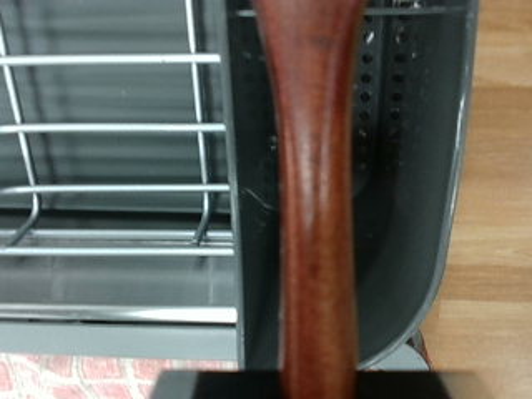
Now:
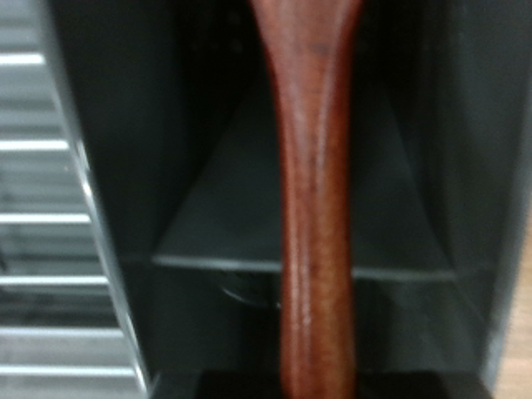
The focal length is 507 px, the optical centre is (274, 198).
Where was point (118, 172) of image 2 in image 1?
on the gripper
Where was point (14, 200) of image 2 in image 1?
[75, 121]
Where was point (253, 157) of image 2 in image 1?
out of view
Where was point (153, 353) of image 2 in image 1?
[234, 80]
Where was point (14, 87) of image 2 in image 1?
[87, 16]
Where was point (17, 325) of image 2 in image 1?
[69, 229]
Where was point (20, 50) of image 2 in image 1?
out of view
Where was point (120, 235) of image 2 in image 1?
on the gripper
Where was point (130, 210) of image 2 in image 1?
on the gripper
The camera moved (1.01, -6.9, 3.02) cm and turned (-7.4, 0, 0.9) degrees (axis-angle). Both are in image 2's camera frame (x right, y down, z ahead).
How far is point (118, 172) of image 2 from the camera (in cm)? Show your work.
In image 1: it moves with the camera, so can't triangulate
Depth by eye ≈ 7.0 cm
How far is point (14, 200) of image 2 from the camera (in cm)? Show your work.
In image 1: (75, 121)
Lens distortion: small
Corrected for the turn = (75, 121) rotated by (7.4, 0, -0.9) degrees = (68, 56)
Shift in y = 56 - 200 = -144 px
Pixels from centre = 56 - 198 = -142 px
Depth = (focal length × move down - pixels from centre × move ahead) / shift = (507 × (-6.9) - (-142) × 3.02) / (-144) = (-3498.3 - (-428.84)) / (-144) = -3069.46 / (-144) = 21.3 cm
